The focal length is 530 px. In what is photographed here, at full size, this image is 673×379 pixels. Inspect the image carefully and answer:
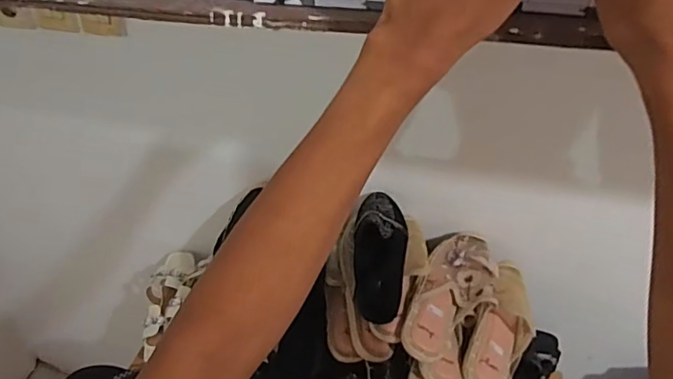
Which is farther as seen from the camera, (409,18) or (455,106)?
(455,106)

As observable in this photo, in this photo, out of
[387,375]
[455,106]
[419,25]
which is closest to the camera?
[419,25]

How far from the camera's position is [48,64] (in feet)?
5.427

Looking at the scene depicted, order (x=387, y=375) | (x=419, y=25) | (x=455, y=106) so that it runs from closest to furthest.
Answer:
1. (x=419, y=25)
2. (x=387, y=375)
3. (x=455, y=106)

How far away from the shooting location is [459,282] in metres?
0.836

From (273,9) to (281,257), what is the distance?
209 mm

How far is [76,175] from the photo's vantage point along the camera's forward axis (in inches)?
76.83

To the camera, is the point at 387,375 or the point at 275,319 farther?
the point at 387,375

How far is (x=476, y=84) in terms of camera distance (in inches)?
34.23

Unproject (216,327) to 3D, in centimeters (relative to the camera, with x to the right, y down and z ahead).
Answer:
(-8.0, 9.2, 33.6)

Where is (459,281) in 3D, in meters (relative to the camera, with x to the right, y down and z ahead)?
(0.183, 0.145, 0.838)

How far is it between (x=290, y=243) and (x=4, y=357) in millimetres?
1937

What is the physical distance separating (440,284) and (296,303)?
507 mm

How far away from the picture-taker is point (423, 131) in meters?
0.880

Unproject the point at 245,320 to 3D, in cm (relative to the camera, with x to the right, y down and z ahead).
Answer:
(-6.1, 8.8, 34.3)

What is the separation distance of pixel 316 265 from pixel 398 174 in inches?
21.87

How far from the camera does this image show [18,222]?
1.784 metres

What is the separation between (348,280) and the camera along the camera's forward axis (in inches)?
33.31

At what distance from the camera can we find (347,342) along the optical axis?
2.621 feet

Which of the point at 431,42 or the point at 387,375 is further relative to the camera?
the point at 387,375

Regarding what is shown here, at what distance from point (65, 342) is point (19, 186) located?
0.633 m

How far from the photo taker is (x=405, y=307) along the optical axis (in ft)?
2.629
